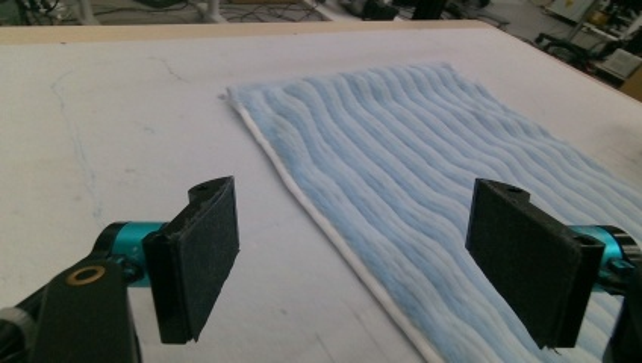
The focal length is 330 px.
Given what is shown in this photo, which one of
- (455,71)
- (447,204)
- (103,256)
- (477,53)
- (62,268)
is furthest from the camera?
(477,53)

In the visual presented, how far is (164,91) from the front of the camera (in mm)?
222

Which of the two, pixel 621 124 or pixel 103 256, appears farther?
pixel 621 124

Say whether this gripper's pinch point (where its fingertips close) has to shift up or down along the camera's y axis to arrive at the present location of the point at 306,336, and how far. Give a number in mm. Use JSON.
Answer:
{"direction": "down", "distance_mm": 54}

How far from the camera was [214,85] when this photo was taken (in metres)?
0.241

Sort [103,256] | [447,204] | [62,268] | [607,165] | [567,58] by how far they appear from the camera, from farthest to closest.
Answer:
1. [567,58]
2. [607,165]
3. [447,204]
4. [62,268]
5. [103,256]

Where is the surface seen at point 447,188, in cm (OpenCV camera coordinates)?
(8.3, 0.4, 21.7)

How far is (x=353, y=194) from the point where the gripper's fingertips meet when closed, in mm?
80

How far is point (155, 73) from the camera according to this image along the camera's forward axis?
0.772ft

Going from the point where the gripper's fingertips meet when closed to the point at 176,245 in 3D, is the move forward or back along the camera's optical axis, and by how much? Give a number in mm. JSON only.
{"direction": "back", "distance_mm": 47}

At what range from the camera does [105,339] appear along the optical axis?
0.149 ft

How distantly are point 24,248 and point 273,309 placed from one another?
101mm

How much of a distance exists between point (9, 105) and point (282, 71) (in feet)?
0.584

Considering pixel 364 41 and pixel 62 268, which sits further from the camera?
pixel 364 41

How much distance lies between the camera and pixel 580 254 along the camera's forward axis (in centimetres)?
6.4

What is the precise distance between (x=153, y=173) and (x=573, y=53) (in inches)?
143.08

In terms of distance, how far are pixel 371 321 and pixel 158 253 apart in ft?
0.338

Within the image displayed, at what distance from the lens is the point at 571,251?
66 mm

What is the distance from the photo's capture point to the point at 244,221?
0.162 meters

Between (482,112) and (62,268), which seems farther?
(482,112)

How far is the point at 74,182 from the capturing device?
15.6 centimetres

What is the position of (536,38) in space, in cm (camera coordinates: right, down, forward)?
(190.0, -126.3, 287.3)

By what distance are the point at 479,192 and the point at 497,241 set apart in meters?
0.016

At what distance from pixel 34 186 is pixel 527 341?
0.238m

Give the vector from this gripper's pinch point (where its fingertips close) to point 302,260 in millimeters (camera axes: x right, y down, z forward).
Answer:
(-19, 30, 41)

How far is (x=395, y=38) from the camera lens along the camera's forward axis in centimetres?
40.1

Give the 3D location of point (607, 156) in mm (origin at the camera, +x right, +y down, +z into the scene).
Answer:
(270, -24, 307)
